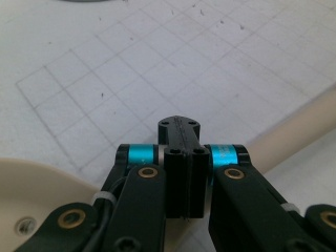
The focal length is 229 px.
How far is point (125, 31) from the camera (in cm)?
15.4
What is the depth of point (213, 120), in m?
0.119
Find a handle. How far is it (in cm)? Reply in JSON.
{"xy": [321, 116], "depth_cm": 11.5}
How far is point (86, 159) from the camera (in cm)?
11.1
